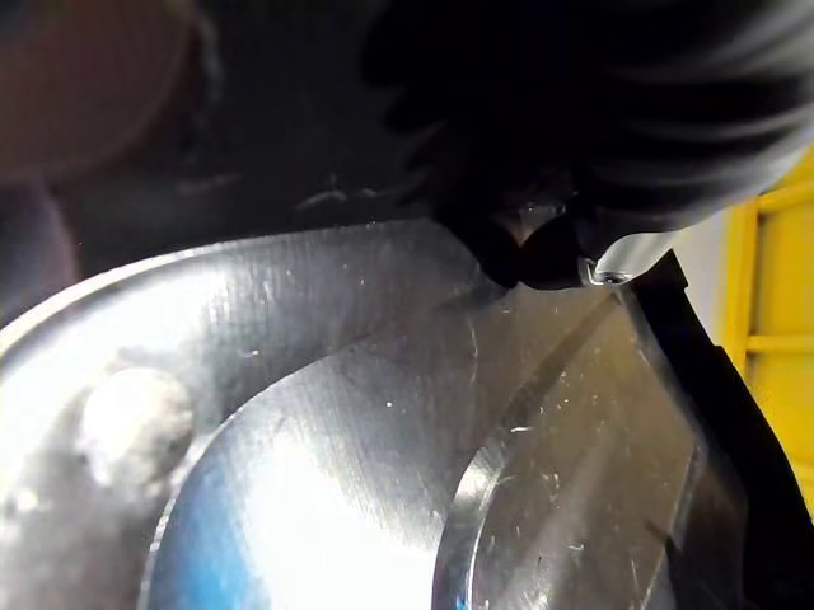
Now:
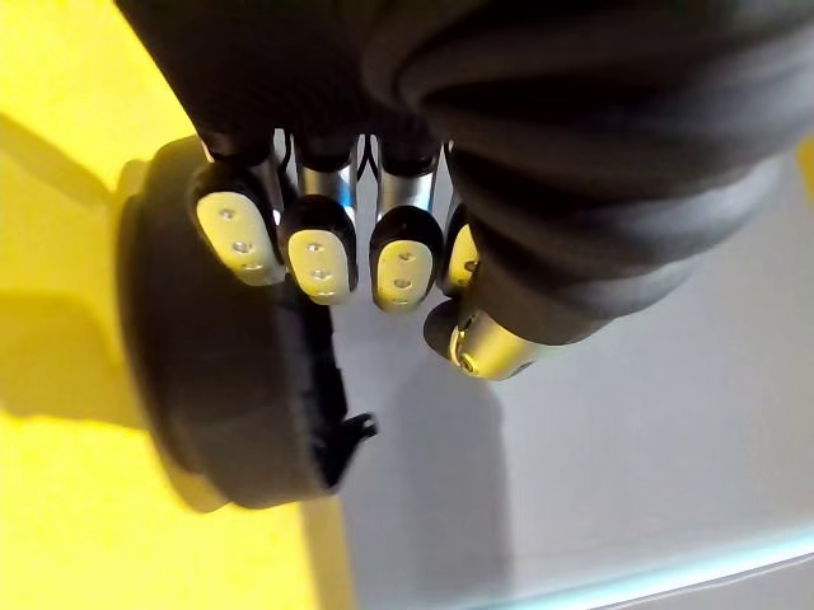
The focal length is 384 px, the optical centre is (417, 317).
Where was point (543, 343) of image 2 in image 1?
on the gripper
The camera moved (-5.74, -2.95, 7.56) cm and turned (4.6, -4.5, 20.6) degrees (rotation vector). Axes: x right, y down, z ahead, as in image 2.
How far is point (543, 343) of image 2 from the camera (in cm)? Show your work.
In image 1: it moves with the camera, so can't triangulate
Depth ≈ 8.6 cm
